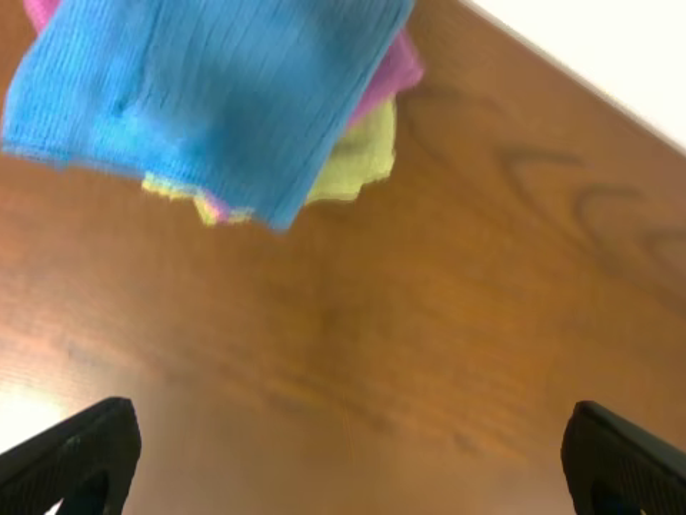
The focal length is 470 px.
How far off is the point at column 206, row 106 from whoever took this picture in inches? Number only.
8.6
Checking: how far is the point at column 360, row 424 from my camera right now in inches? Number only.
14.4
Is the point at column 240, row 23 nearer the camera than the point at column 280, row 242 is? (yes/no)
Yes.
